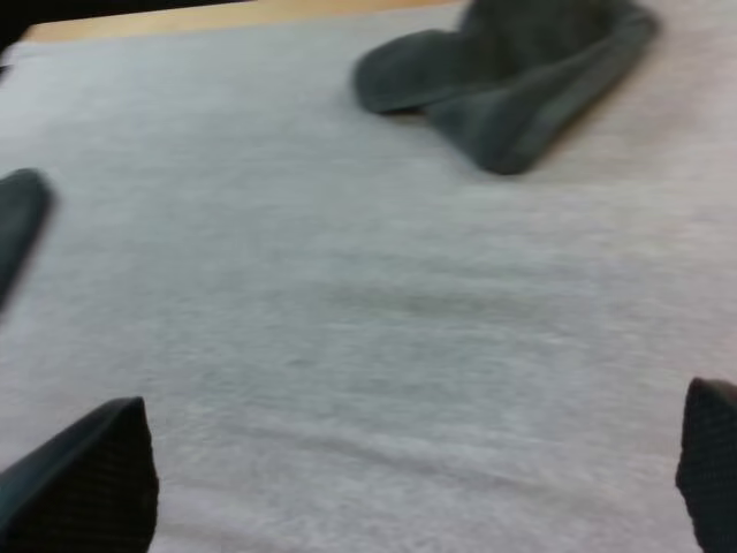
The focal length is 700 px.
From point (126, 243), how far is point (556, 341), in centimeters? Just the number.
37.2
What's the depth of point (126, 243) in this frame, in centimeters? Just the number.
59.9
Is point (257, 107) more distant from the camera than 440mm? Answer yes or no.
yes
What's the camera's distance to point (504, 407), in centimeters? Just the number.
41.2
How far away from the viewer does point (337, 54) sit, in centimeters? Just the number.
66.1
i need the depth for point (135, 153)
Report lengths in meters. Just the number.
0.668
